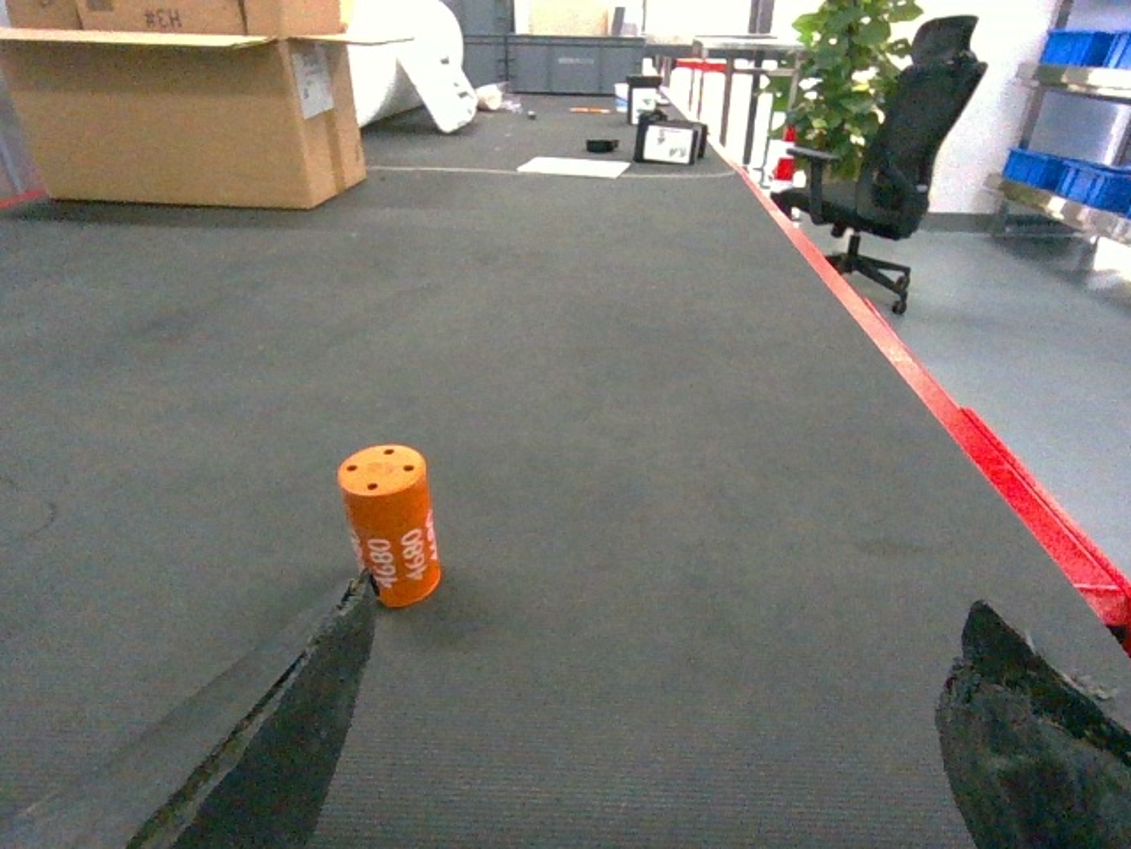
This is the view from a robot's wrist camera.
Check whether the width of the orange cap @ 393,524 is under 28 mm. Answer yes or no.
No.
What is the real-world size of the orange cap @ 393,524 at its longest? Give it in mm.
91 mm.
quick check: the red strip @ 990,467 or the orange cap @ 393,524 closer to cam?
The orange cap.
